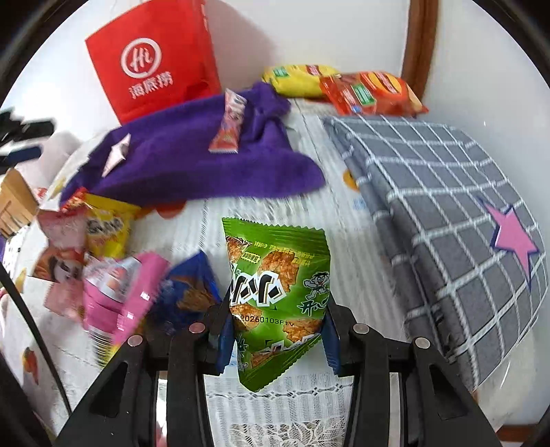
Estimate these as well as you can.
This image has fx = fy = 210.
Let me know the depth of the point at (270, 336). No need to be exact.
3 in
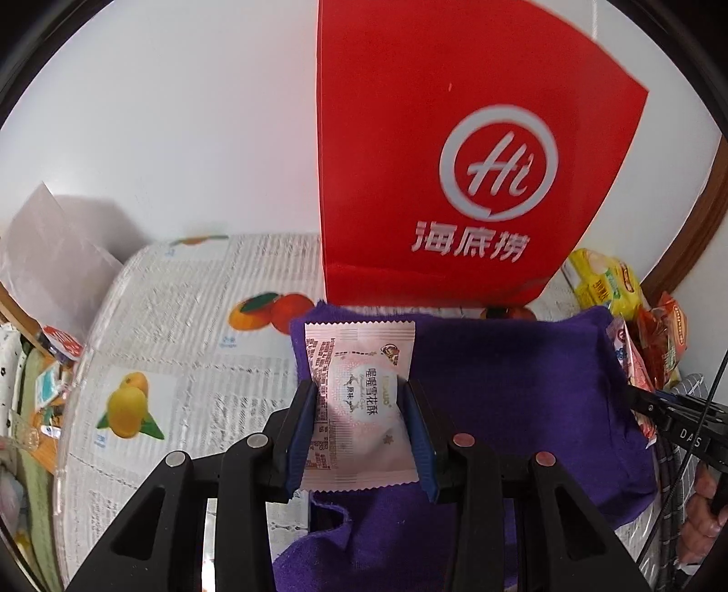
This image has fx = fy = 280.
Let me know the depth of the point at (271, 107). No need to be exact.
8 in
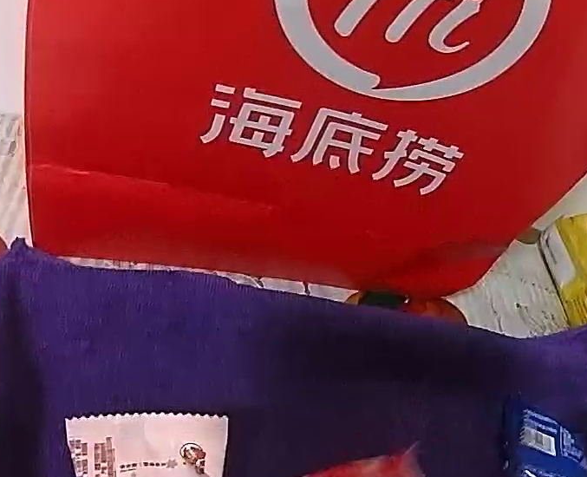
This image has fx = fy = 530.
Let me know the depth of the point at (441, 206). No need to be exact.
9 in
